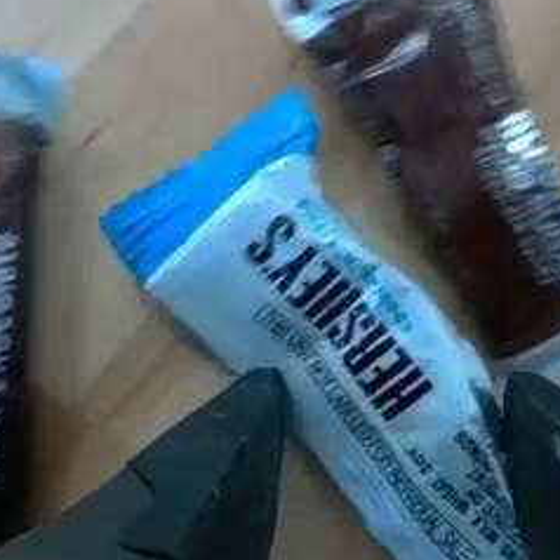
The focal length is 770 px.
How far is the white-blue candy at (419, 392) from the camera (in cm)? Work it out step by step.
Physical size ≈ 2.8 cm
Edges: (318, 462), (477, 353)
Size in the image = sqrt((477 - 318)^2 + (462 - 353)^2) = 193 px
Depth = focal length * physical size / size in the image = 770 * 2.8 / 193 = 11.2 cm
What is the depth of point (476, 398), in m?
0.106
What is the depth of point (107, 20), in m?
0.117
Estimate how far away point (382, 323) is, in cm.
10.4
